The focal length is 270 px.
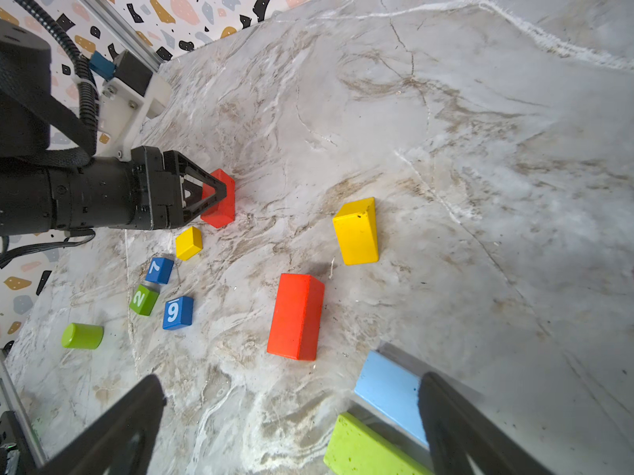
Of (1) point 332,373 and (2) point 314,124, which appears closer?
(1) point 332,373

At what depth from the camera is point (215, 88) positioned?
1.538 ft

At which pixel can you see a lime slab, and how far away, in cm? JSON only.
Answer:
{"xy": [365, 449], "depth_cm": 17.2}

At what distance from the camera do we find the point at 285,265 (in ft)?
0.860

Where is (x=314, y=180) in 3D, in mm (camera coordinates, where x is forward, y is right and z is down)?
(286, -4, -57)

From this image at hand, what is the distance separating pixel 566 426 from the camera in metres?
0.152

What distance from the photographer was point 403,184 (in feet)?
0.792

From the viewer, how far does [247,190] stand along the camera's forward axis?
328 mm

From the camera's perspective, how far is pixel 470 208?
0.692 feet

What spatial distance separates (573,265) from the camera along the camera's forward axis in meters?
0.175

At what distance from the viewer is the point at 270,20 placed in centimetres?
46.7

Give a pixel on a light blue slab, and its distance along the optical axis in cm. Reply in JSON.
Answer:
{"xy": [389, 390], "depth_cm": 17.8}

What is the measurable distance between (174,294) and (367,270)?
242 millimetres

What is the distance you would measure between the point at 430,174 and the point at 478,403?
6.16 inches

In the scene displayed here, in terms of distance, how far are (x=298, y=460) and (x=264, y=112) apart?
37.0 cm

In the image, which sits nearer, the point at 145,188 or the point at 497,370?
the point at 497,370

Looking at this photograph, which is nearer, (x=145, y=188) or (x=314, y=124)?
(x=145, y=188)

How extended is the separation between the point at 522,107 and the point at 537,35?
2.73 inches

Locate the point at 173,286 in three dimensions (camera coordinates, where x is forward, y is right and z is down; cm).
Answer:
(32.3, -18.3, 5.9)
